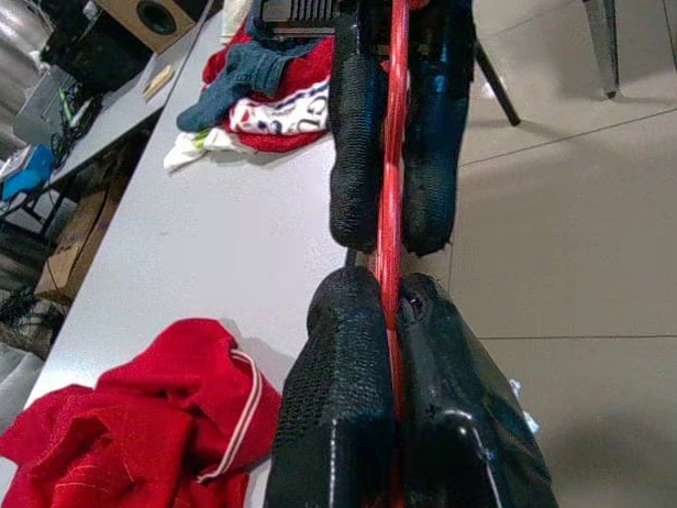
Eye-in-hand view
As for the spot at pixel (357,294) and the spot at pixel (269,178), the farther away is the spot at pixel (269,178).
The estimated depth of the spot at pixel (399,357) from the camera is 2.9 inches.
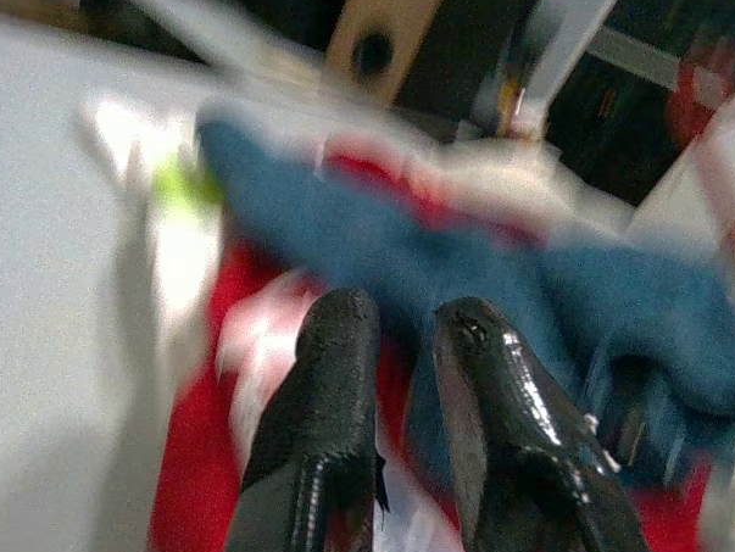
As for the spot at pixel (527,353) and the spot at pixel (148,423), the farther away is the spot at pixel (148,423).
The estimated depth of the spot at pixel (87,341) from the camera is 8.5 inches.
